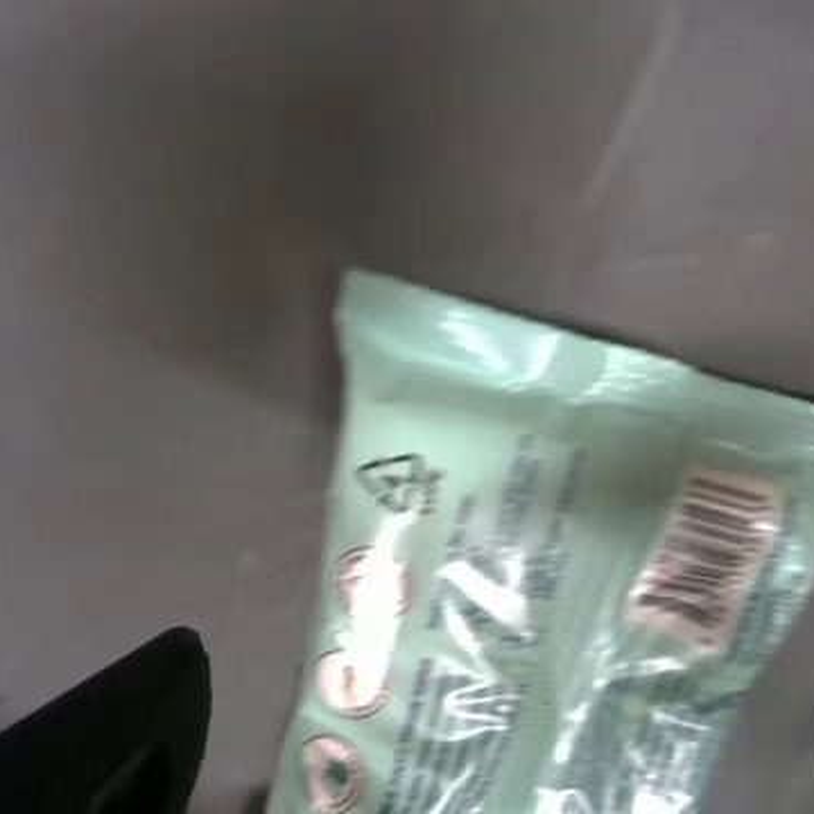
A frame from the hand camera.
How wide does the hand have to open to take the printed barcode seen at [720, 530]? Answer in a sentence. The width across the printed barcode seen at [720, 530] works out to 1.8 cm.
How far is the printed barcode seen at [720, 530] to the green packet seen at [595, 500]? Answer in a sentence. Measured point to point, the printed barcode seen at [720, 530] and the green packet seen at [595, 500] are 2.1 cm apart.
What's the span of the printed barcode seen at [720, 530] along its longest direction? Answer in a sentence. The longest side of the printed barcode seen at [720, 530] is approximately 3.1 cm.
